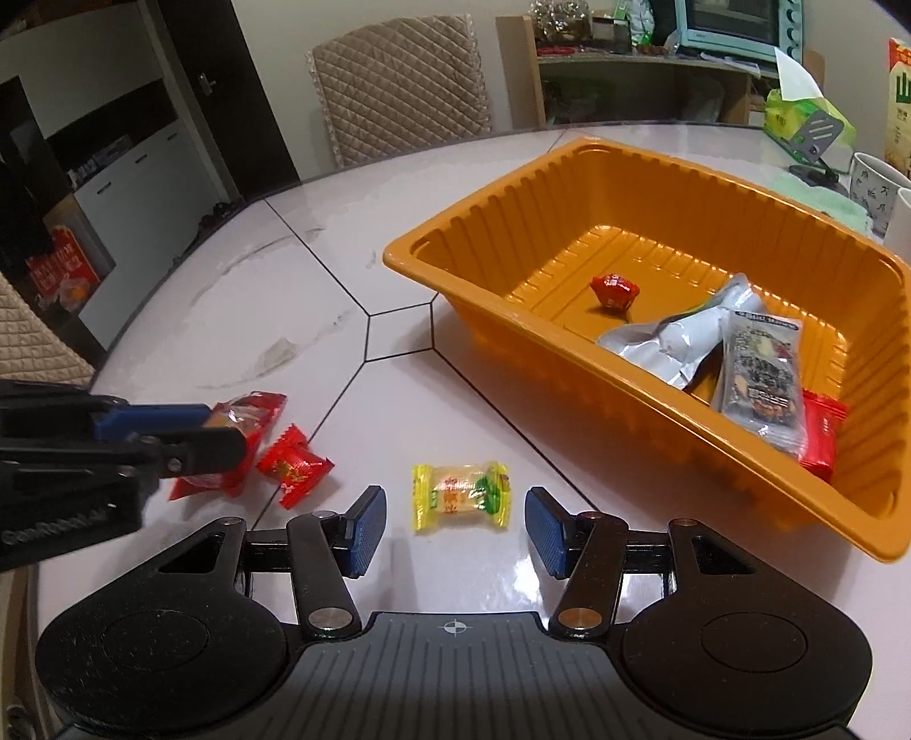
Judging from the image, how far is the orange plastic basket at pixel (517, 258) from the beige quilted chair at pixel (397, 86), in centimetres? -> 93.3 cm
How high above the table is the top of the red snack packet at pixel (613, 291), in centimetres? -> 2.6 cm
